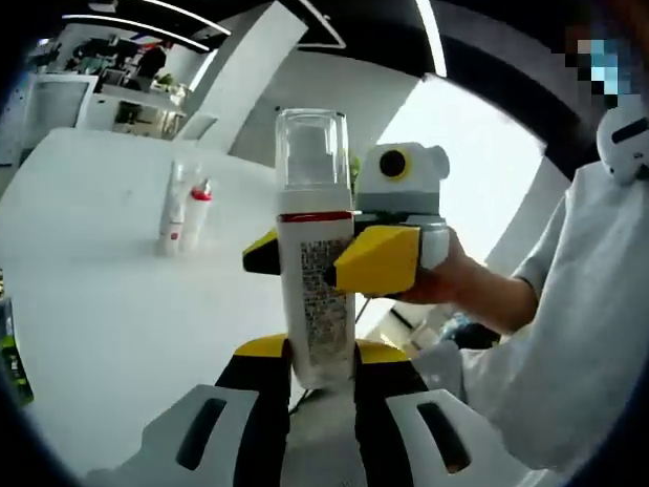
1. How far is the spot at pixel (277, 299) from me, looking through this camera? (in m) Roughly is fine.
Approximately 0.4 m.
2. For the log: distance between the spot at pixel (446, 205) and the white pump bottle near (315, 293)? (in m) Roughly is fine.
Approximately 2.4 m.
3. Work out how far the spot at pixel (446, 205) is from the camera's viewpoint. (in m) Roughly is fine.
Approximately 2.1 m.
